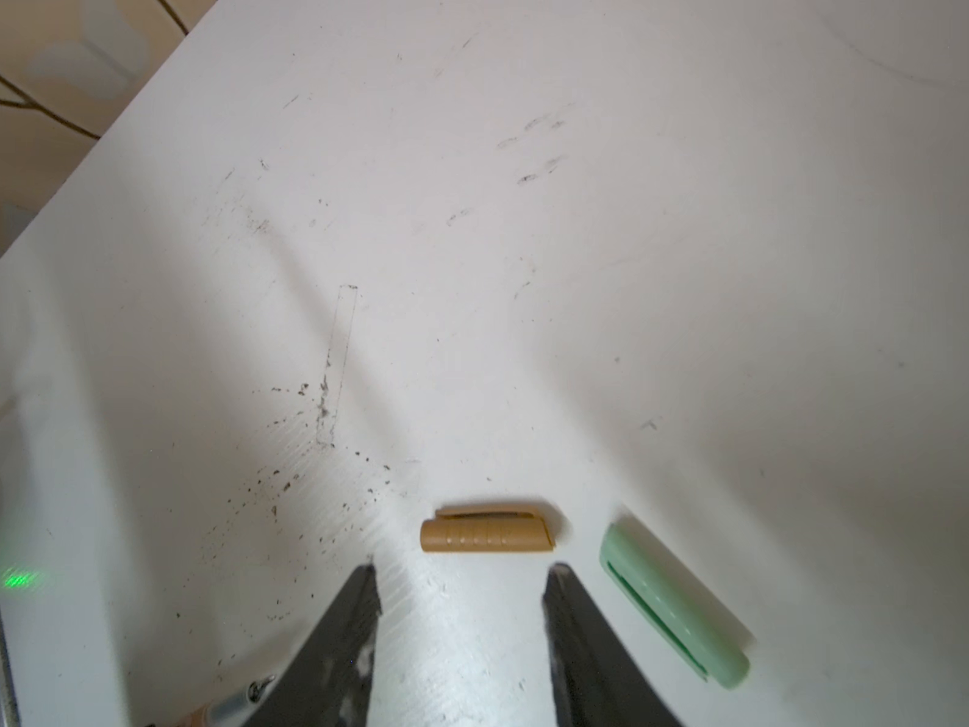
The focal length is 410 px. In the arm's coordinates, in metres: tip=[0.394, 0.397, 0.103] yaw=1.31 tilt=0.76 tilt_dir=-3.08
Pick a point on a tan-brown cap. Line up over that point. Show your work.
Tan-brown cap: pixel (483, 535)
Going straight down, the gripper lands at: (512, 534)
Error right in the picture ≈ -0.012 m
Error up in the picture ≈ -0.001 m
Picture right, in the arm's axes = (cos(yaw), sin(yaw)) = (cos(1.31), sin(1.31)) = (0.258, 0.966)
Picture up, in the arm's axes = (-sin(yaw), cos(yaw)) = (-0.966, 0.258)
Move = error right × picture right + error up × picture up = -0.012 × (0.258, 0.966) + (-0.001) × (-0.966, 0.258) = (-0.002, -0.012) m
Target = tip + move = (0.394, 0.397) + (-0.002, -0.012) = (0.392, 0.385) m
Distance to move = √((-0.002)² + (-0.012)²) = 0.012 m
Lined up to begin with (within 0.02 m)? 0.012 < 0.02, so yes
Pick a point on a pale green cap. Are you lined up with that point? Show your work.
Pale green cap: pixel (671, 612)
Going straight down, the gripper lands at: (512, 534)
Error right in the picture ≈ 0.058 m
Error up in the picture ≈ -0.023 m
Picture right, in the arm's axes = (cos(yaw), sin(yaw)) = (cos(1.31), sin(1.31)) = (0.258, 0.966)
Picture up, in the arm's axes = (-sin(yaw), cos(yaw)) = (-0.966, 0.258)
Move = error right × picture right + error up × picture up = 0.058 × (0.258, 0.966) + (-0.023) × (-0.966, 0.258) = (0.037, 0.050) m
Target = tip + move = (0.394, 0.397) + (0.037, 0.050) = (0.431, 0.447) m
Distance to move = √(0.037² + 0.050²) = 0.062 m
Lined up (within 0.02 m)? 0.062 ≥ 0.02, so no
